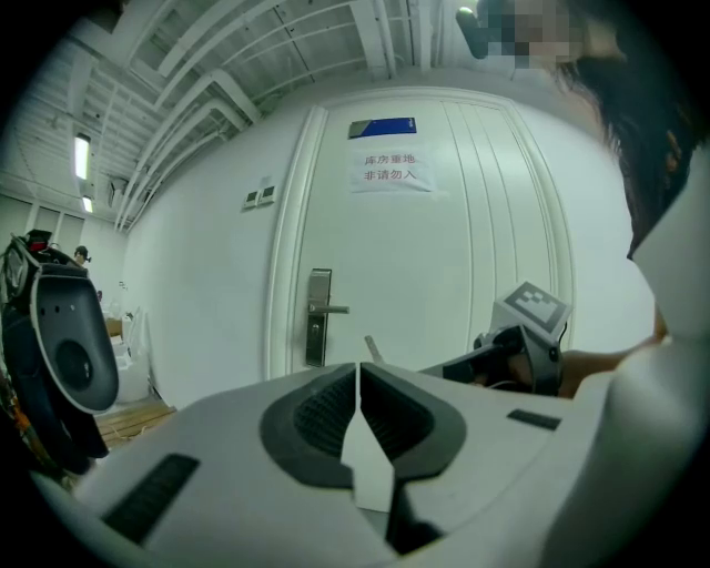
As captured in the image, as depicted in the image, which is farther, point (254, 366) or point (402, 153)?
point (254, 366)

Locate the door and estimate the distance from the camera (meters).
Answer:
[487, 255], 0.419 meters

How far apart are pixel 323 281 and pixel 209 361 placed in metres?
0.794

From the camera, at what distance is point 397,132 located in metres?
0.521

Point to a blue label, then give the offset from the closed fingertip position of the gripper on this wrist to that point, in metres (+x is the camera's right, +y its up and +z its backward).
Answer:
[384, 129], offset (0.108, 0.683, -0.426)

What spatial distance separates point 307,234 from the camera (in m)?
0.568

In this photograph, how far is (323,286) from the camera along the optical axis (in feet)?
1.720

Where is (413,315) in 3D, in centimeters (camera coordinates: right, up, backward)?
(16.3, -9.3, -45.9)

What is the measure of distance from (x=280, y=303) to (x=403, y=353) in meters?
0.438

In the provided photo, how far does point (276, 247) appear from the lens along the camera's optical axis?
1.874ft

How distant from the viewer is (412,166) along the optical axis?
1.629ft

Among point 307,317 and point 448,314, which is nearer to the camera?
point 448,314

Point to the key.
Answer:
(373,347)

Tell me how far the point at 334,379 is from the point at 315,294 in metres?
0.461

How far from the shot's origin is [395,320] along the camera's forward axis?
47.1cm

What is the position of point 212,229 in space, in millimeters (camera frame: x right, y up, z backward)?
(-795, 300, -736)

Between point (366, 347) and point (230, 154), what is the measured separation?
4.667 ft

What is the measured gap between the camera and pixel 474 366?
4.14 inches

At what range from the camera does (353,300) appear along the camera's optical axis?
1.662 feet

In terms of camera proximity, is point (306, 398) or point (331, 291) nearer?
point (306, 398)
